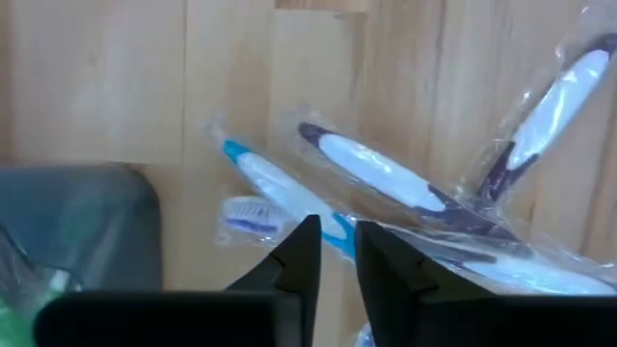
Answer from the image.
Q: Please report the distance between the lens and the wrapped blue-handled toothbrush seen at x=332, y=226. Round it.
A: 14 cm
